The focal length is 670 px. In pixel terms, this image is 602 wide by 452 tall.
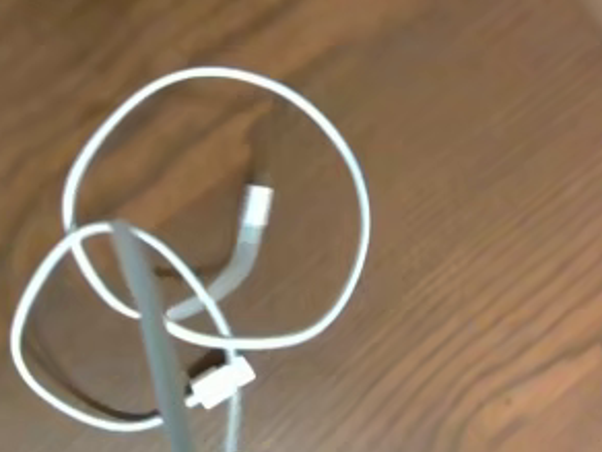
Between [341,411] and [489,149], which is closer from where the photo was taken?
[341,411]

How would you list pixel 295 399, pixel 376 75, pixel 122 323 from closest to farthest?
pixel 122 323 → pixel 295 399 → pixel 376 75

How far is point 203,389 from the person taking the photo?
0.948 feet

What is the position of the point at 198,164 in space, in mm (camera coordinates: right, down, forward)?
(-46, -27, 298)

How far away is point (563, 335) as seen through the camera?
0.345 meters

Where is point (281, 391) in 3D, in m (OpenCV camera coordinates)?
(-0.009, 0.075, 0.301)

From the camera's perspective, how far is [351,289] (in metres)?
0.314

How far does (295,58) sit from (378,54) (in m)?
0.040

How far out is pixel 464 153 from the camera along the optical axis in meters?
0.336

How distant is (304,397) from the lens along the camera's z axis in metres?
0.304

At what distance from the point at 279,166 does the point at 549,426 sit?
18.3cm

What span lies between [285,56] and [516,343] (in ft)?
0.574

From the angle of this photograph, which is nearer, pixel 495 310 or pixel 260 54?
pixel 260 54

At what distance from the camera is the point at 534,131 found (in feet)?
1.142

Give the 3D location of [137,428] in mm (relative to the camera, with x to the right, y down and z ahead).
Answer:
(-72, 88, 280)

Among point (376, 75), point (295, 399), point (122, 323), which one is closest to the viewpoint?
point (122, 323)

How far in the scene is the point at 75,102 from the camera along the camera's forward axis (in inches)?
11.19

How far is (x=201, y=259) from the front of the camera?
0.969 ft

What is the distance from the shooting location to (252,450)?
0.969ft

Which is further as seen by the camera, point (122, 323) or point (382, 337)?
point (382, 337)

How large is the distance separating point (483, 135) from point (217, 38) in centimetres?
13.5

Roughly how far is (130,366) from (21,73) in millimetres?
135

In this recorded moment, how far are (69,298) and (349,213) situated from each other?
0.435ft
